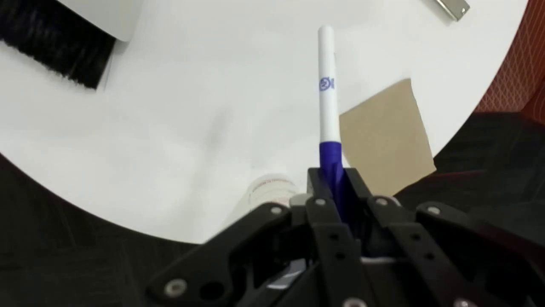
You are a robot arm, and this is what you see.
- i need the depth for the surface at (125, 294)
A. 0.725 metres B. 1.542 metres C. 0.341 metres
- B. 1.542 metres
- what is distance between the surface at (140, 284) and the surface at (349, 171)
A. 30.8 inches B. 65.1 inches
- B. 65.1 inches
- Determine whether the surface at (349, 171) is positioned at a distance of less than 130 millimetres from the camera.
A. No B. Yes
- A. No
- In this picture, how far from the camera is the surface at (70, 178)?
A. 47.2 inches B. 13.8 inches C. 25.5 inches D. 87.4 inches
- B. 13.8 inches
